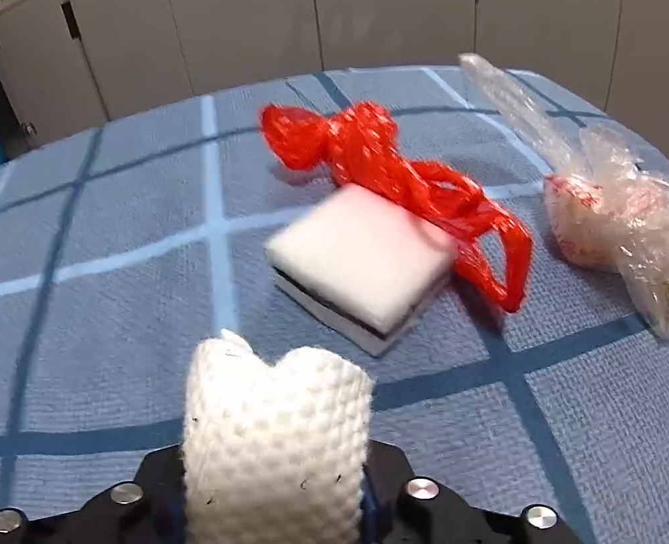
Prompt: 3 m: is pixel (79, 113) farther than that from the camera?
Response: Nope.

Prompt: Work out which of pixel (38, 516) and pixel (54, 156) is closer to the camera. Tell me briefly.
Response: pixel (38, 516)

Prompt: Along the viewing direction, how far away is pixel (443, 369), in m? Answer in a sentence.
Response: Its depth is about 0.150 m.

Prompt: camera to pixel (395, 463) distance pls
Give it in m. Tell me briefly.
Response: Somewhere near 0.089 m.

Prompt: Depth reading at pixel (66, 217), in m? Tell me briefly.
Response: Looks like 0.234 m.

